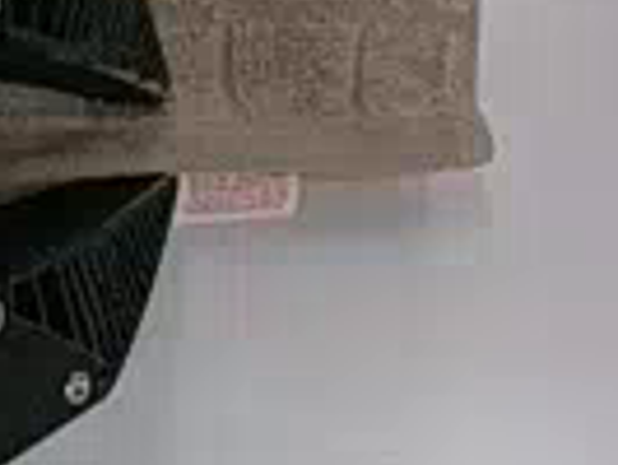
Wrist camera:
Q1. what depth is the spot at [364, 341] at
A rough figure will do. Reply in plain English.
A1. Measured from the camera, the spot at [364, 341] is 0.23 metres away.

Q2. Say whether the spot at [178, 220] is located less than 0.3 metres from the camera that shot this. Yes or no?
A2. yes

